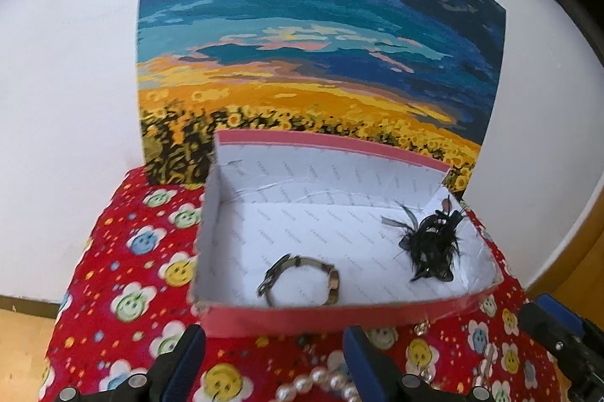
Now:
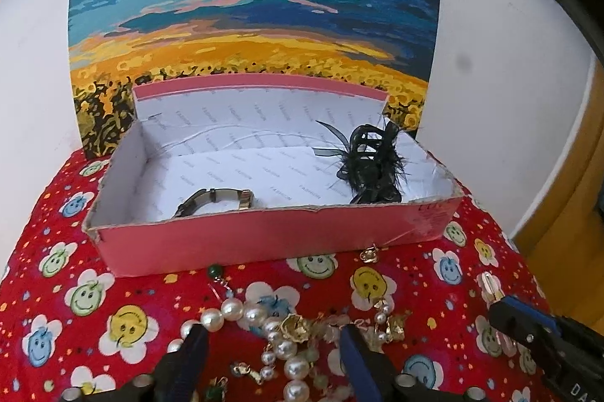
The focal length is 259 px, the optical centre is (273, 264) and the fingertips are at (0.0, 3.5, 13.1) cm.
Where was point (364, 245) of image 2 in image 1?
[419, 321]
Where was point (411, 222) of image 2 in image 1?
[459, 306]
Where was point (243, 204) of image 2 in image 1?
[333, 286]
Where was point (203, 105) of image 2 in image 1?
[284, 159]
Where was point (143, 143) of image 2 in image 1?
[219, 187]
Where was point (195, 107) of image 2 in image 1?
[276, 159]
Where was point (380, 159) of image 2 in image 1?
[441, 242]
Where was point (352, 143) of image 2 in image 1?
[422, 226]
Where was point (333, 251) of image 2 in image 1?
[395, 325]
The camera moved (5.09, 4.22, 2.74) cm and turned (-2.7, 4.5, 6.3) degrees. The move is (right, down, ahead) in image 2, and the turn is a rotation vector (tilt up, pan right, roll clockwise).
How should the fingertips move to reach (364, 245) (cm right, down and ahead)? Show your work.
Same point in image 1: (419, 321)
Lens distortion: too large to triangulate
Estimated depth ≈ 18.6 cm
Right of the camera ≈ 6.9 cm
Down from the camera ≈ -1.4 cm
From the fingertips = (right, down, depth) − fingertips = (6.9, -1.4, 18.6) − (0.0, 3.5, 13.1) = (6.9, -4.9, 5.5) cm
Between the fingers? no
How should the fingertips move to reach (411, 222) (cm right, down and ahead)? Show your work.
Same point in image 1: (459, 306)
Lens distortion: too large to triangulate
Estimated depth ≈ 17.3 cm
Right of the camera ≈ 10.4 cm
Down from the camera ≈ -3.1 cm
From the fingertips = (right, down, depth) − fingertips = (10.4, -3.1, 17.3) − (0.0, 3.5, 13.1) = (10.4, -6.6, 4.2) cm
Between the fingers? no
